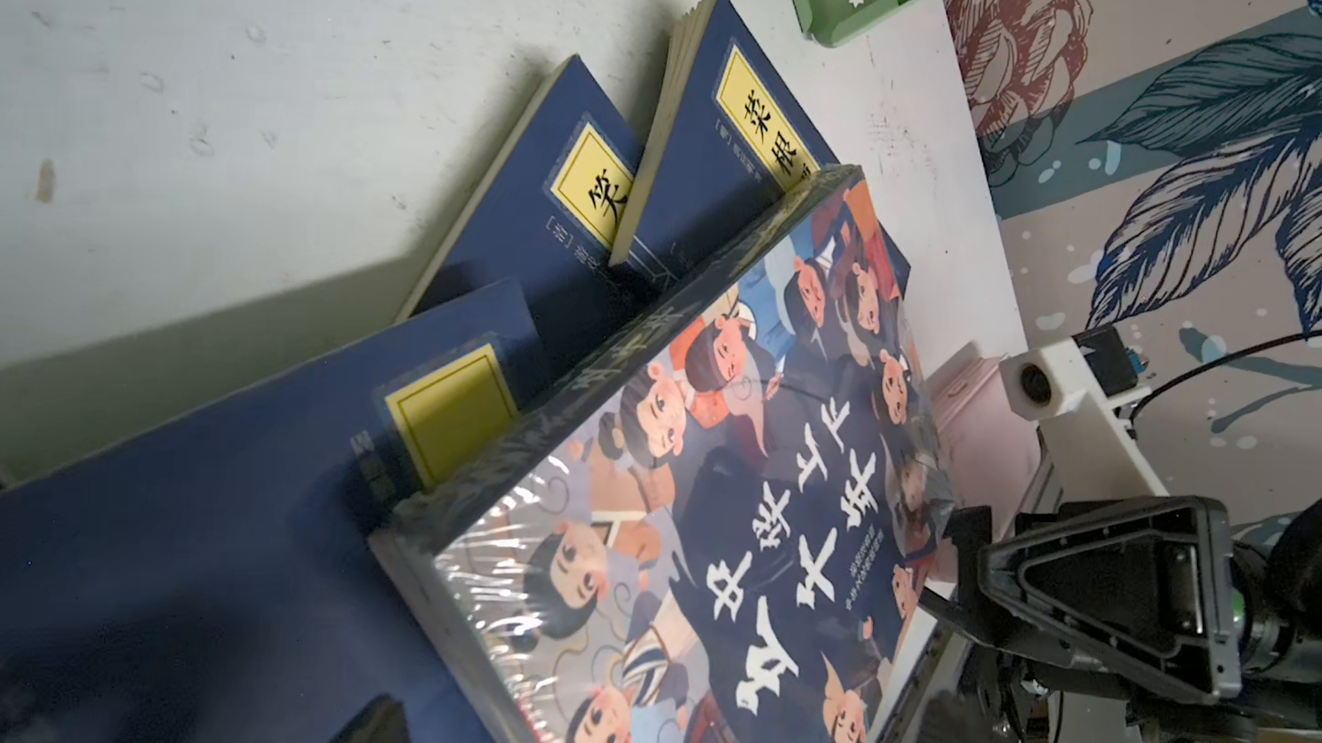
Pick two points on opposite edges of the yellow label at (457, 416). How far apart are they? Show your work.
True span: about 2.7 cm
Opposite edges: (405, 443), (508, 391)
Apparent span = sqrt((508 - 405)^2 + (443 - 391)^2) = 115 px
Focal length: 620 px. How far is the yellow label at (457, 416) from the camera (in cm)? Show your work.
Distance from the camera = focal length * true span / apparent span = 620 * 2.7 / 115 = 14.6 cm
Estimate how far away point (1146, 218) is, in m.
0.584
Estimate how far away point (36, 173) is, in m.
0.119
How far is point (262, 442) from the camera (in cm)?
11.6
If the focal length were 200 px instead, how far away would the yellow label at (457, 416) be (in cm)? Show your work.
Distance from the camera = focal length * true span / apparent span = 200 * 2.7 / 115 = 4.7 cm
